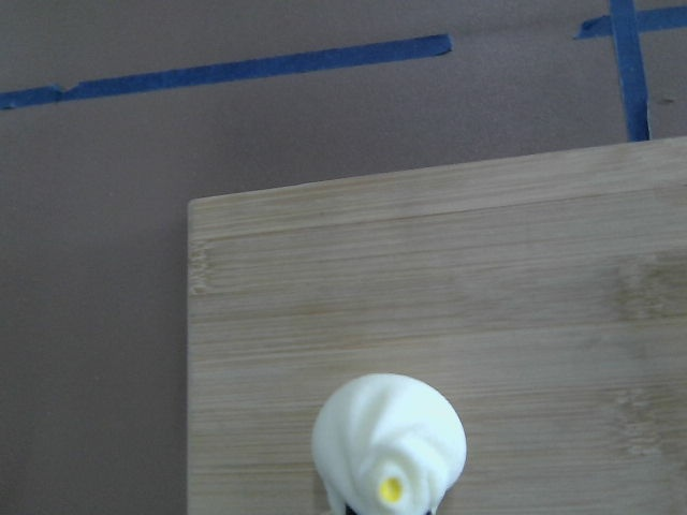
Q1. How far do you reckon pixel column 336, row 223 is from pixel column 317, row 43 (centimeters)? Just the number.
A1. 9.0

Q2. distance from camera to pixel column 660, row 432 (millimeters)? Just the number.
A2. 165

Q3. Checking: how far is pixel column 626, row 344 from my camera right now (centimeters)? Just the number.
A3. 17.3

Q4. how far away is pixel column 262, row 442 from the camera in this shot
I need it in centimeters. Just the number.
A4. 18.8

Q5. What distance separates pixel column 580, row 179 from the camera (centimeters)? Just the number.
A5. 18.7

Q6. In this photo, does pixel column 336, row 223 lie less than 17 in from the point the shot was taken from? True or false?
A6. True

